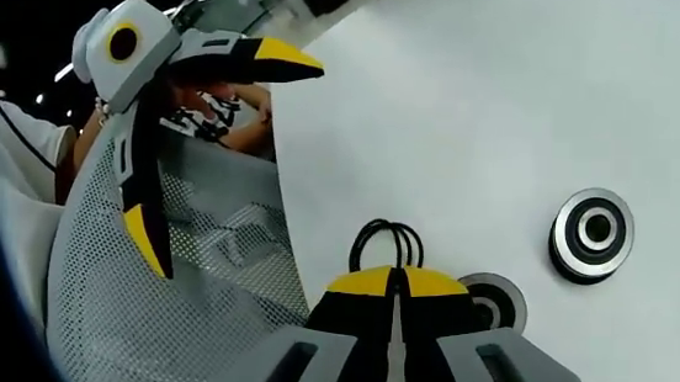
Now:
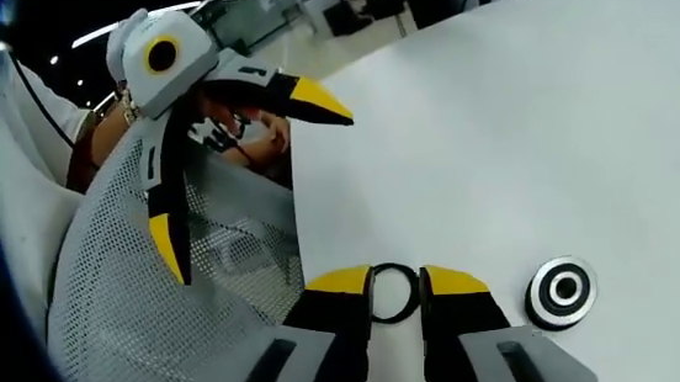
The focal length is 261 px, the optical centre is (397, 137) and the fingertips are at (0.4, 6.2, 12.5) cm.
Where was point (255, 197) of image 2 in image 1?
[237, 175]
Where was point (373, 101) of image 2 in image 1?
[355, 61]
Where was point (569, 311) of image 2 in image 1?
[604, 257]
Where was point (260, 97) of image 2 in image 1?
[226, 68]
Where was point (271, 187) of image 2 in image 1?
[252, 162]
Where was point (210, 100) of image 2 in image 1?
[181, 87]
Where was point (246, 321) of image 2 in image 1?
[248, 313]
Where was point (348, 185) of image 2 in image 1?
[333, 145]
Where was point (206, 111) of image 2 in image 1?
[179, 100]
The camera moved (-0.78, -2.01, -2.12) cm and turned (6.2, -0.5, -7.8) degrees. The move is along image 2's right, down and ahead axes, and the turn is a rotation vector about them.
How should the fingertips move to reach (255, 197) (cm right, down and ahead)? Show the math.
Match in image 1: (237, 175)
Lens distortion: too large to triangulate
Depth by eye ≈ 23.7 cm
Right of the camera ≈ -14.7 cm
Down from the camera ≈ 6.2 cm
Offset = (right, down, depth) - fingertips = (-14.7, 6.2, 23.7) - (0.4, 6.2, 12.5) = (-15.1, 0.0, 11.2) cm
Between the fingers? no
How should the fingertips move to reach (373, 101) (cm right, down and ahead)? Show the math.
Match in image 1: (355, 61)
Lens distortion: too large to triangulate
Depth by eye ≈ 34.2 cm
Right of the camera = (x - centre x) * depth / focal length = (373 - 397) * 34.2 / 261 = -3.1 cm
Down from the camera = (y - centre y) * depth / focal length = (101 - 137) * 34.2 / 261 = -4.7 cm
Offset = (right, down, depth) - fingertips = (-3.1, -4.7, 34.2) - (0.4, 6.2, 12.5) = (-3.5, -10.9, 21.7) cm
Between the fingers? no
